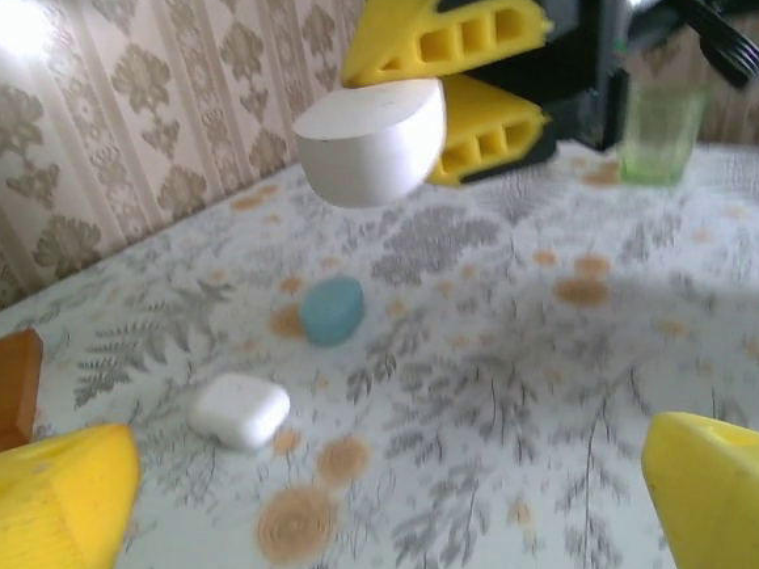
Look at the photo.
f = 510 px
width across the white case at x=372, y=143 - 4.4 centimetres
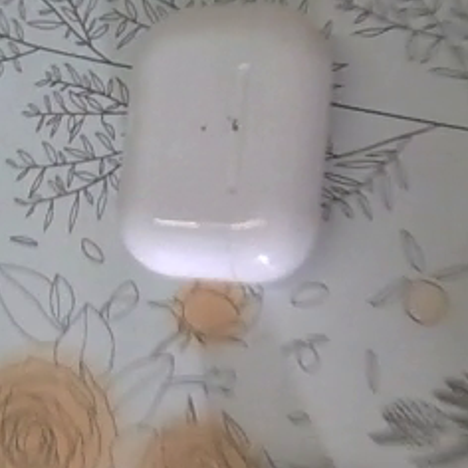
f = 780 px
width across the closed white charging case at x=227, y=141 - 4.2 centimetres
